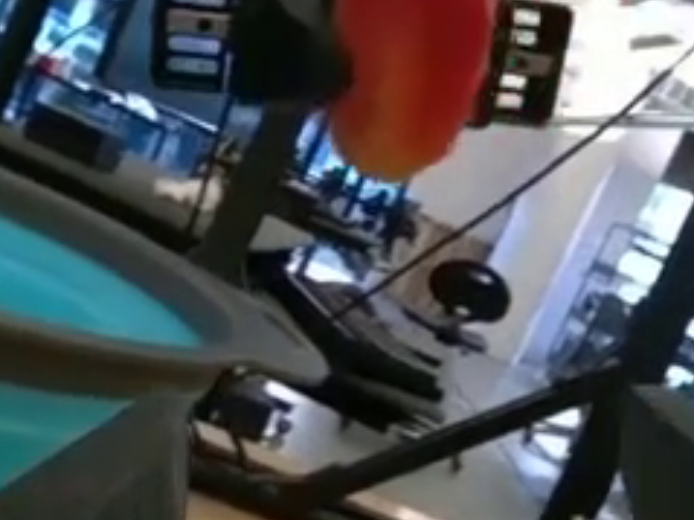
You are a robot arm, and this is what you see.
[request] For my depth test, please say which of the surface at (94,506) and the surface at (105,106) is the farther object. Reply in plain English.
[reply] The surface at (105,106) is farther.
[request] How far does the surface at (590,190) sit from the surface at (47,376)? Reply in plain English.
[reply] Straight line: 5.68m.
[request] i need the depth for the surface at (535,413)
Reply in plain English.
[reply] It's 0.79m away.
